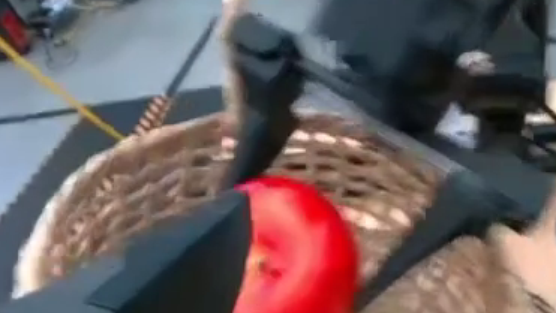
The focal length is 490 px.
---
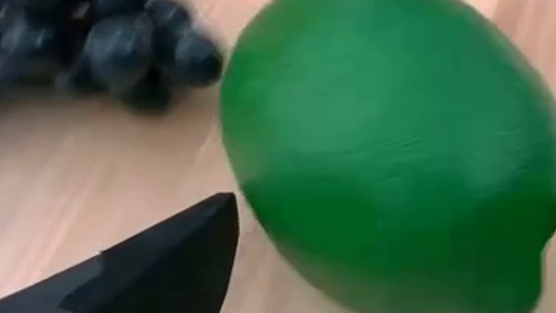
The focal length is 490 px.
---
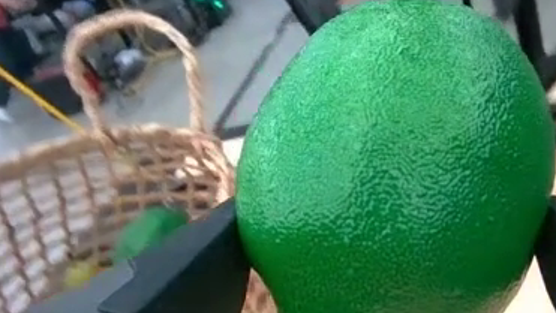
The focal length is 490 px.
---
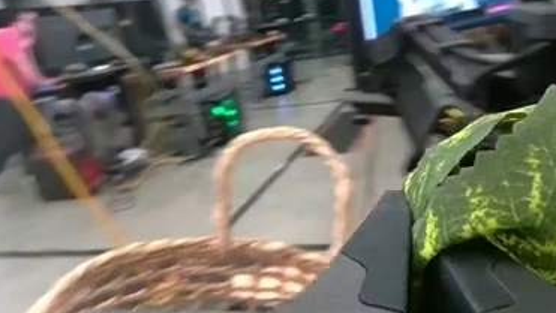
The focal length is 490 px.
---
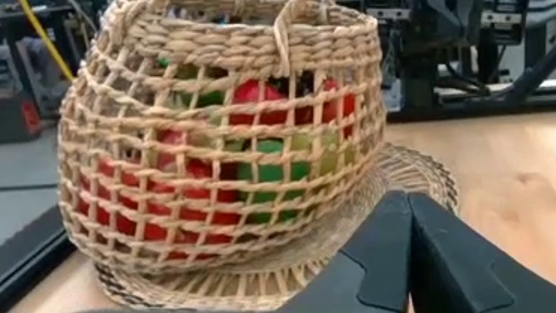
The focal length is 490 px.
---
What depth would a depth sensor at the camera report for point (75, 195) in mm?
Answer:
427 mm
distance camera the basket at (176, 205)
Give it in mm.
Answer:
378 mm
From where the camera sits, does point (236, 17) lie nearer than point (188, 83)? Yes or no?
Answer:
no
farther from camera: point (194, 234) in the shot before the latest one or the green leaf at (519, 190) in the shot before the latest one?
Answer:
point (194, 234) in the shot before the latest one
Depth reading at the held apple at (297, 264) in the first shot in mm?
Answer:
201 mm
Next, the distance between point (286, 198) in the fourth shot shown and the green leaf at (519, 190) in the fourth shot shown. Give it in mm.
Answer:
3222 mm
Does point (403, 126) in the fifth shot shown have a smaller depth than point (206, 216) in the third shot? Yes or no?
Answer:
no
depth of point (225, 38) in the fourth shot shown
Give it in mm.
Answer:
5590 mm
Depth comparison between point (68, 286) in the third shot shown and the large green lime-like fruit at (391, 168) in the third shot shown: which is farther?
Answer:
point (68, 286) in the third shot shown
